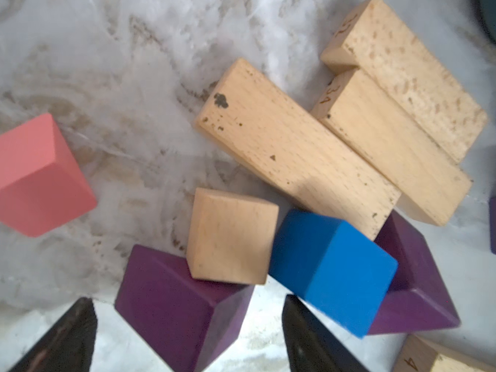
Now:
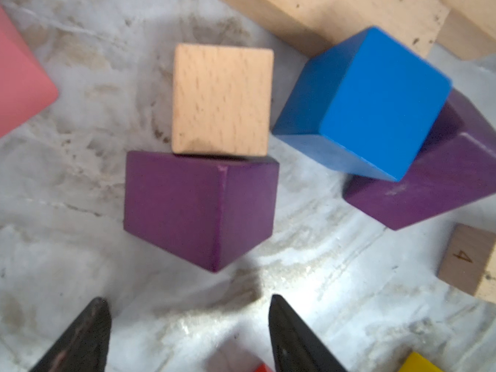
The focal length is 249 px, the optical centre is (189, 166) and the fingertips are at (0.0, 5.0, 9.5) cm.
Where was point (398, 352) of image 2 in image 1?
out of view
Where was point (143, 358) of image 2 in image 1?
out of view
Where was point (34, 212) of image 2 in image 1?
[60, 300]
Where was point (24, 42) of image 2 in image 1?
[75, 161]
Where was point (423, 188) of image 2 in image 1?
[384, 315]
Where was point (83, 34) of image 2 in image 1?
[125, 158]
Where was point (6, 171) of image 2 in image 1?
[40, 263]
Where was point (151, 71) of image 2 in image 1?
[177, 192]
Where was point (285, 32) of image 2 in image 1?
[279, 191]
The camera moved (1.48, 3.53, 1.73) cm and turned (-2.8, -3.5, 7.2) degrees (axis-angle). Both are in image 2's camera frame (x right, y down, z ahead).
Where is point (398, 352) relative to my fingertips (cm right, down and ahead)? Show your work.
In image 1: out of view, so can't triangulate
Depth by eye ≈ 10.6 cm
Right of the camera ≈ 9.0 cm
Down from the camera ≈ 7.4 cm
Offset = (right, down, depth) − fingertips = (9.0, 7.4, 10.6) − (0.0, 5.0, 9.5) = (9.0, 2.4, 1.1) cm
Is that point where the fingertips would close? no
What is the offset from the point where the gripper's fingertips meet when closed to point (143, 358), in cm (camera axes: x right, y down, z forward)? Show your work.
In image 1: out of view, so can't triangulate
Depth by eye ≈ 9.4 cm
Right of the camera ≈ -1.7 cm
Down from the camera ≈ 6.8 cm
Offset = (right, down, depth) − fingertips = (-1.7, 6.8, 9.4) − (0.0, 5.0, 9.5) = (-1.7, 1.8, -0.1) cm
Is that point where the fingertips would close? maybe
